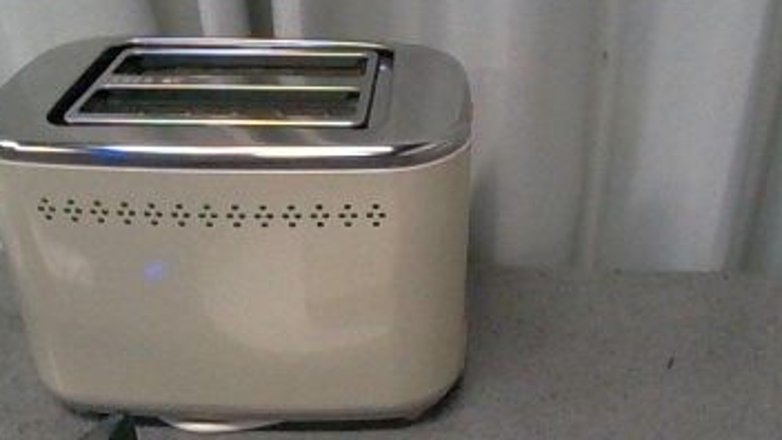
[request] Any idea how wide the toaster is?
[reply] Around 23.9 cm across.
